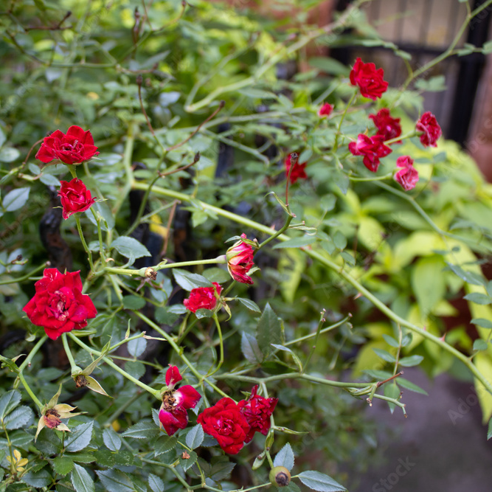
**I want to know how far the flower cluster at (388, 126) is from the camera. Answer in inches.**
approximately 16.2 inches

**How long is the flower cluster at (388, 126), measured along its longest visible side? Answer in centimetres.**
approximately 9.4 centimetres

